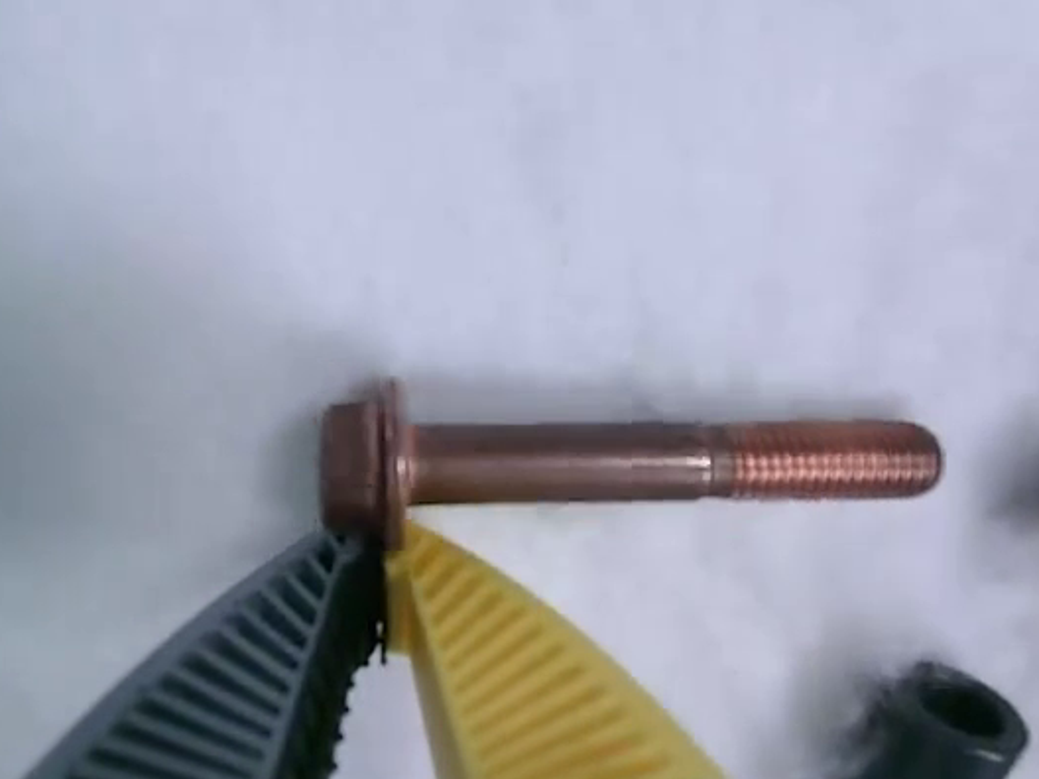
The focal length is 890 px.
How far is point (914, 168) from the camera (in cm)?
10.1
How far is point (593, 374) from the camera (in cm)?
11.2
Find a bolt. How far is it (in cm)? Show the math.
Position in the image: (638, 459)
Edges: (319, 462), (943, 462)
Span in pixels = 943 - 319 = 624 px
Actual span ≈ 7.8 cm
Distance from the camera = focal length · actual span / span in pixels = 890 · 7.8 / 624 = 11.1 cm
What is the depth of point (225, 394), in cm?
11.3
